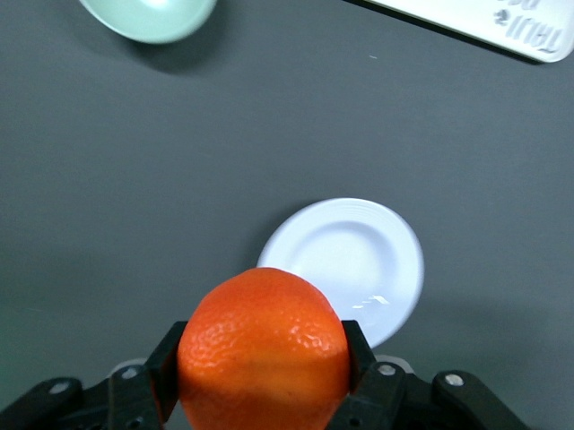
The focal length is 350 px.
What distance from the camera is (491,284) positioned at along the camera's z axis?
0.536 m

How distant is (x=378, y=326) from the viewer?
1.622 feet

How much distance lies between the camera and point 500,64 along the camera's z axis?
0.461 metres

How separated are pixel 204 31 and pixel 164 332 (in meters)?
0.373

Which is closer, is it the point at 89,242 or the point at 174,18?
the point at 174,18

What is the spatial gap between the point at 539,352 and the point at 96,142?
0.742m

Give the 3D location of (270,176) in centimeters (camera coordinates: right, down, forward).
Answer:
(-2.4, -5.4, 43.8)

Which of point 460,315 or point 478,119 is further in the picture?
point 460,315

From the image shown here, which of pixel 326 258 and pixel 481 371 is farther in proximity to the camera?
pixel 481 371

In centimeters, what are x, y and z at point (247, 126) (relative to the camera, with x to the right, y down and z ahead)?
(-5.1, -11.1, 42.0)

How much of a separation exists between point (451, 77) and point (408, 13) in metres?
0.099

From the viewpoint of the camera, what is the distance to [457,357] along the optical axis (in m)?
0.555

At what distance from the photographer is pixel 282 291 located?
5.13 inches

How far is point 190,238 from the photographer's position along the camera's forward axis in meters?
0.436

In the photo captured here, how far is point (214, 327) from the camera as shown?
0.395 ft

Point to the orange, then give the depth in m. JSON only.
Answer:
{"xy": [263, 349], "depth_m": 0.115}

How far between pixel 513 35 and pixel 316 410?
52.9 cm

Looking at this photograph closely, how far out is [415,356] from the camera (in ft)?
1.768
